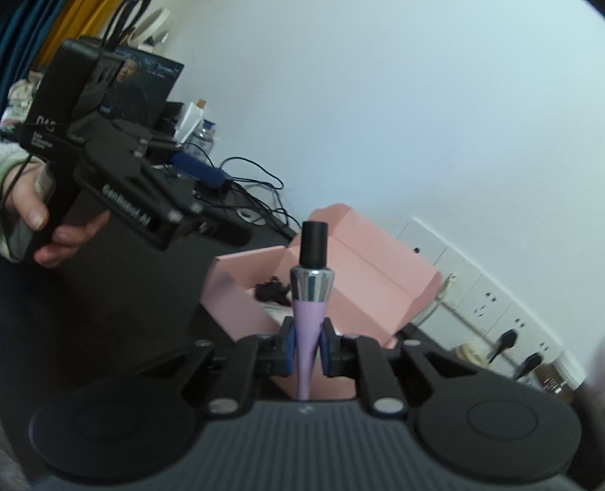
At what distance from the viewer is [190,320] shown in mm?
269

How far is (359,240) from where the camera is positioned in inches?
16.34

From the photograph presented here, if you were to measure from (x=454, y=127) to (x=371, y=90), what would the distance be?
0.187 m

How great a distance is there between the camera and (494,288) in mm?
420

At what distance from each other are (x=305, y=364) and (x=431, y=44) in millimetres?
620

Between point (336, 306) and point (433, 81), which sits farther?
point (433, 81)

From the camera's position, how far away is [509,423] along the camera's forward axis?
4.0cm

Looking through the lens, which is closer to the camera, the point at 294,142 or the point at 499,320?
the point at 499,320

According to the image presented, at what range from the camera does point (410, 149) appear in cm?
47.7

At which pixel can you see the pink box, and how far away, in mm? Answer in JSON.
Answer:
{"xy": [242, 298], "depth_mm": 258}

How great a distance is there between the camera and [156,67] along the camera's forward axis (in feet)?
1.693

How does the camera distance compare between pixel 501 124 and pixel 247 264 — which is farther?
pixel 501 124

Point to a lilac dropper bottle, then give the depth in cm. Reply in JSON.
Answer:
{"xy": [307, 324], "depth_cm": 11.3}

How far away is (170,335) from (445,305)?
1.501 feet

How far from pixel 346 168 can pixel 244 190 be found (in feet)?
0.826

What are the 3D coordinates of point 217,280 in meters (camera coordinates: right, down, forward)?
(-0.087, 0.024, 0.273)

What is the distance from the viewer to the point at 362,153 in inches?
20.72

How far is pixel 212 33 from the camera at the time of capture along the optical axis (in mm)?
699

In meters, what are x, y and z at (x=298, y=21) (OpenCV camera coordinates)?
(-0.014, -0.616, 0.542)
